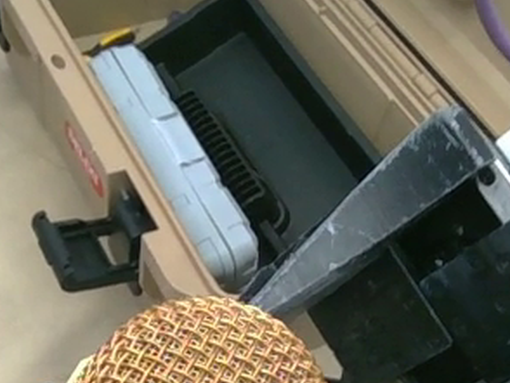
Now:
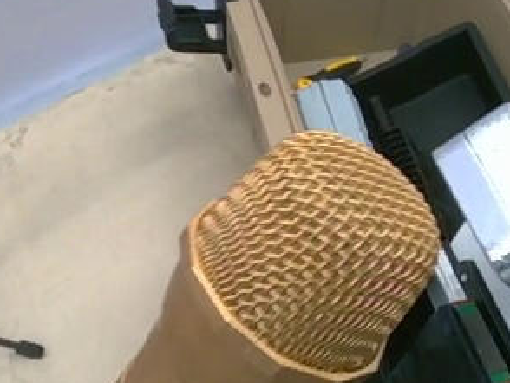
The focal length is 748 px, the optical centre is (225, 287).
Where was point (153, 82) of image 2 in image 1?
out of view
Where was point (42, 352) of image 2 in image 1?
out of view
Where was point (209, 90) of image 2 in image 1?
out of view
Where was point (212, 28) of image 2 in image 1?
out of view
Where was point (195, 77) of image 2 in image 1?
out of view
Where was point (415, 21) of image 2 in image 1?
out of view
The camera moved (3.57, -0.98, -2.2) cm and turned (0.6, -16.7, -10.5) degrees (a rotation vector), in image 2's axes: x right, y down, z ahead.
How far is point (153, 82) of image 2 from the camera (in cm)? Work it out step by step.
In image 1: out of view, so can't triangulate
Depth: about 78.6 cm
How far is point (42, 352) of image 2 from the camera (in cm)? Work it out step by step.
In image 1: out of view, so can't triangulate
Depth: about 61.1 cm
